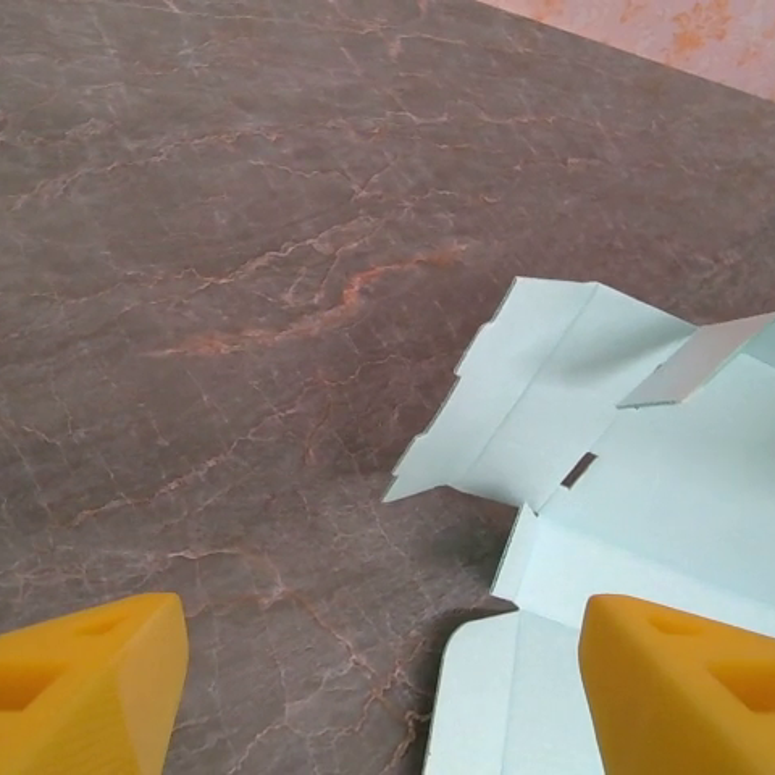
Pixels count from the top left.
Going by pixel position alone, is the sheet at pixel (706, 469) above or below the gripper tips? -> Above.
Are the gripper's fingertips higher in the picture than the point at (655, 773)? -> Yes.
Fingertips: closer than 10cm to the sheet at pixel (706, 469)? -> No.
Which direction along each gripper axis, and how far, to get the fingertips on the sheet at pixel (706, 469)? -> 12.8cm right, 6.6cm down, 14.5cm forward.
